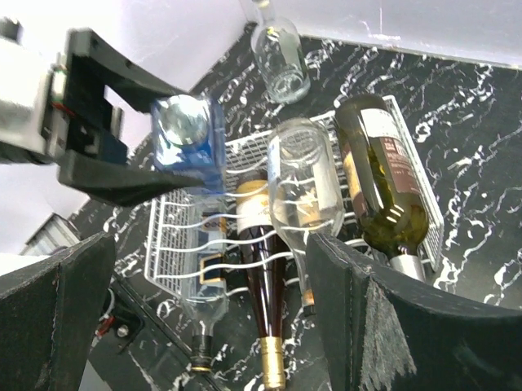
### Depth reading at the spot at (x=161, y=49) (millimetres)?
roughly 852 mm

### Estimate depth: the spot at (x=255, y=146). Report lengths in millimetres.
roughly 717 mm

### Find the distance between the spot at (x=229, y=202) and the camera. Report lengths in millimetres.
roughly 619 mm

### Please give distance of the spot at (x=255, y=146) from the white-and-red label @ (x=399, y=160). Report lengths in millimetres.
roughly 352 mm

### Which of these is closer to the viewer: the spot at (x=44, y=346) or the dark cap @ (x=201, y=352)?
the spot at (x=44, y=346)

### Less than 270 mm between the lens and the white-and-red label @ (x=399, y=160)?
no

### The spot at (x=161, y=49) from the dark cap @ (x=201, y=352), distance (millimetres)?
roughly 707 mm

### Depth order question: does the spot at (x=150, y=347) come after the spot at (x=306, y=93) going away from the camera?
no

